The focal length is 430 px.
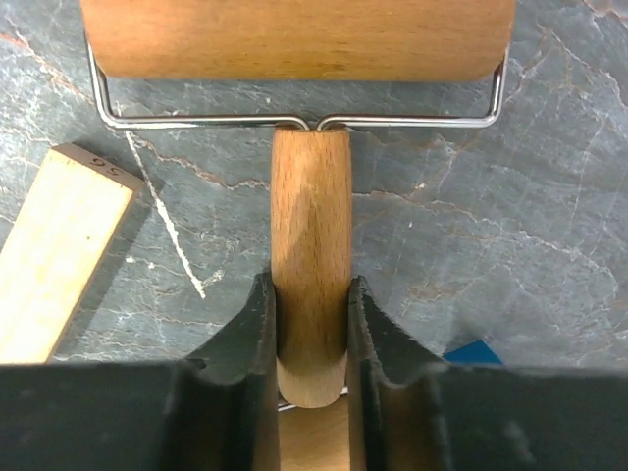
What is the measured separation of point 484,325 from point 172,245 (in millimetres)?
128

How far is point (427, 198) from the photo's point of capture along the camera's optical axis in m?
0.153

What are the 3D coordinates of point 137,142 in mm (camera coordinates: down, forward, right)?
(-29, 132, -54)

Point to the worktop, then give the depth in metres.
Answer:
(546, 226), 0.164 metres

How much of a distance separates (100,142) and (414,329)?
0.431 feet

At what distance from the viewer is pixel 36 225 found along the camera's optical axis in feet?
0.402

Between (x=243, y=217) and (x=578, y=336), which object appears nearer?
(x=243, y=217)

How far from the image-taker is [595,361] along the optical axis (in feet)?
0.630

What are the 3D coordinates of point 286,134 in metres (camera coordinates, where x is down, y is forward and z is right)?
(-0.027, 0.115, -0.007)

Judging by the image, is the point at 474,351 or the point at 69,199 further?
the point at 474,351

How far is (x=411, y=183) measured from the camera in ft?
0.492

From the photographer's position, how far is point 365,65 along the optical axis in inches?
4.10

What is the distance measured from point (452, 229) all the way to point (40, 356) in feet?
0.483

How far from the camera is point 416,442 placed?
42mm

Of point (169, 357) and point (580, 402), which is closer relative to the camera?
point (580, 402)

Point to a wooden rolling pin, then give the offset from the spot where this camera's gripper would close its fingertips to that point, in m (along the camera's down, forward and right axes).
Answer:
(310,210), offset (-0.024, -0.033, -0.002)

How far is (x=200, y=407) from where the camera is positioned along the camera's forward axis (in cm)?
4.2

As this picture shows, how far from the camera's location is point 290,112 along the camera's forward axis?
136 millimetres

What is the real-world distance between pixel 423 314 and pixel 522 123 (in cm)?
8.0
